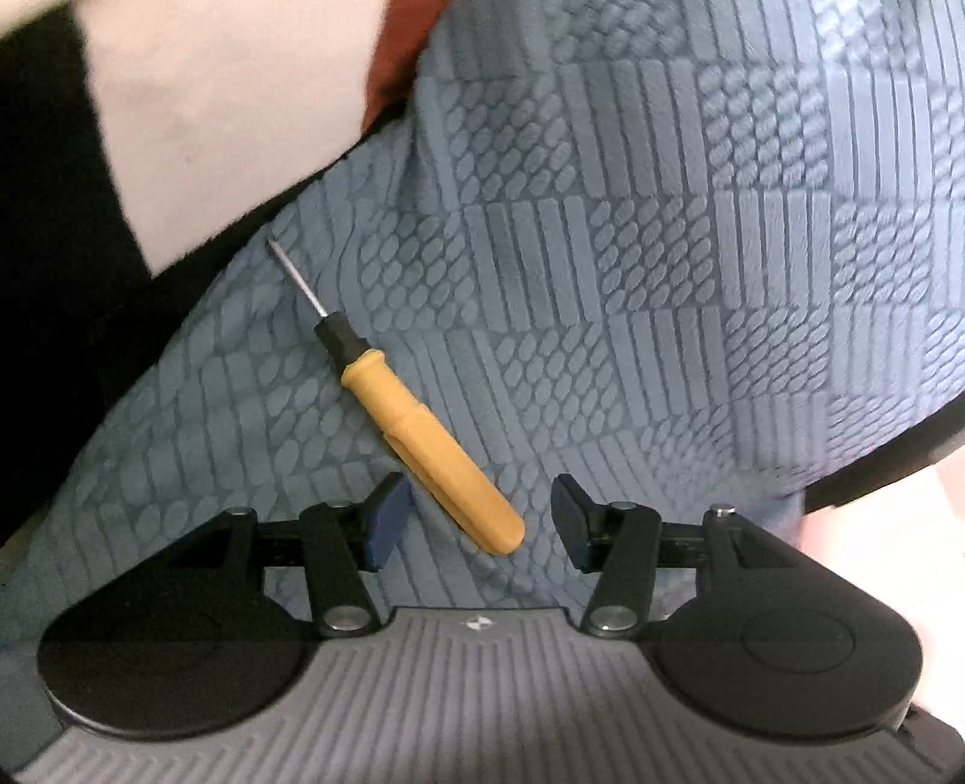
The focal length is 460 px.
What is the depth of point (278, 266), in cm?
17.6
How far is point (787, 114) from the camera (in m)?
0.14
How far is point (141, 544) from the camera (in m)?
0.12
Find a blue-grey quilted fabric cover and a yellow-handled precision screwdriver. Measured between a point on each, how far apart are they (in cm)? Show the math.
Blue-grey quilted fabric cover: pixel (658, 249), depth ≈ 20.8 cm
Yellow-handled precision screwdriver: pixel (410, 428), depth ≈ 16.4 cm
Gap across the image ≈ 14.0 cm
Depth gap = 20.8 - 16.4 = 4.4 cm
Distance = √(gap across the image² + depth gap²) = √(14.0² + 4.4²) = 14.7 cm
